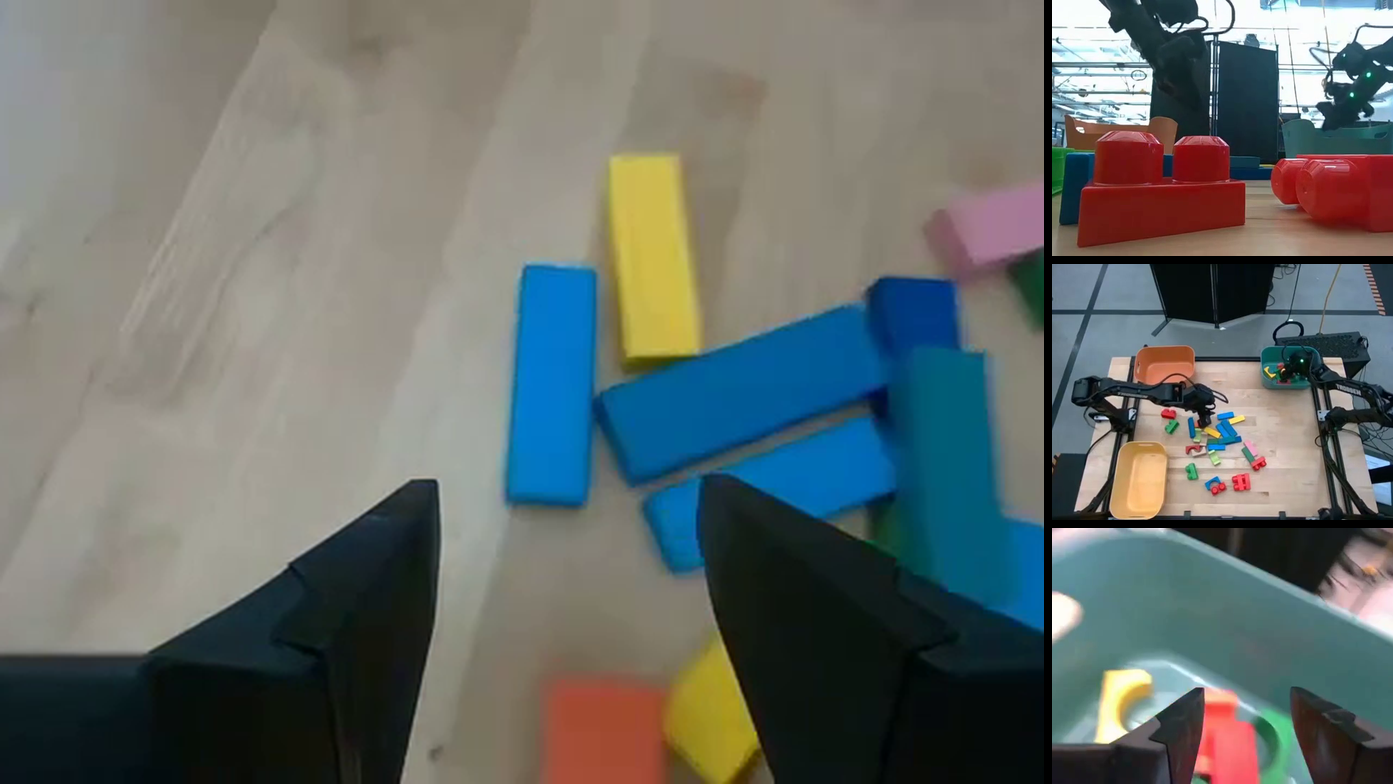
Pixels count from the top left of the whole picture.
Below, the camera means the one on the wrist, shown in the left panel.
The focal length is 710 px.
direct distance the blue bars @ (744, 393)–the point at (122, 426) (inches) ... 8
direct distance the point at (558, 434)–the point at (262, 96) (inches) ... 7
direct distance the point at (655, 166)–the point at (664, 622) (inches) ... 6
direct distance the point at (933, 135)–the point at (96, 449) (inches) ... 12
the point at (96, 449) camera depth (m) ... 0.22
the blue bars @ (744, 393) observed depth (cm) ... 22
